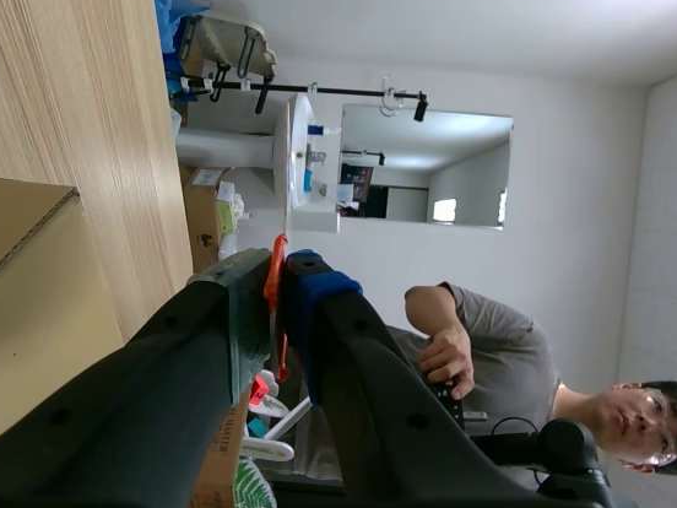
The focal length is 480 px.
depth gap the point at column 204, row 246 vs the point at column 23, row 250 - 2.02 m.
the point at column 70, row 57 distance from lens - 0.32 m.
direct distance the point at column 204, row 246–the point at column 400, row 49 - 1.30 m.
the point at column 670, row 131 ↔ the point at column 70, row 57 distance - 2.73 m.
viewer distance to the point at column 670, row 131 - 2.33 m.
